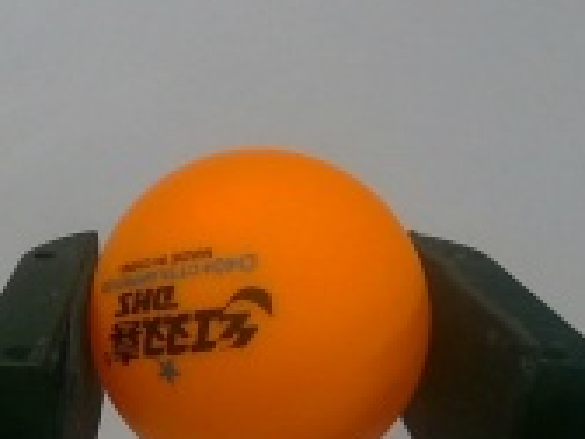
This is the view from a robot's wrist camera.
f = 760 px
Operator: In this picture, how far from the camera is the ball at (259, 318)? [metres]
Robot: The depth is 0.080 m.
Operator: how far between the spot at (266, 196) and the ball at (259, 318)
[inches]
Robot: I'd say 0.6 in.
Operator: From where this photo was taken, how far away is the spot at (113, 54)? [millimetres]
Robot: About 248 mm from the camera.
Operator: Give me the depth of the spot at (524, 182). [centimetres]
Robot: The spot at (524, 182) sits about 26.5 cm away.
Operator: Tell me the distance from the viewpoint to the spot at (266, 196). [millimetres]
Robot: The spot at (266, 196) sits about 87 mm away.
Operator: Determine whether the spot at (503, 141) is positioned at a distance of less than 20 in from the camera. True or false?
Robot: True
